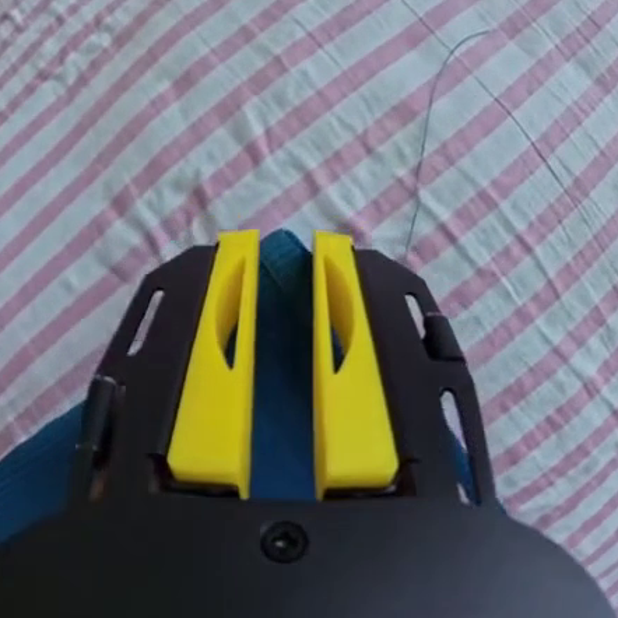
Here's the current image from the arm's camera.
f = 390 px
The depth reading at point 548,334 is 25.8 centimeters.
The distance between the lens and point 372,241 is 25.8 centimeters.
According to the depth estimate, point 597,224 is 24.4 centimeters from the camera.
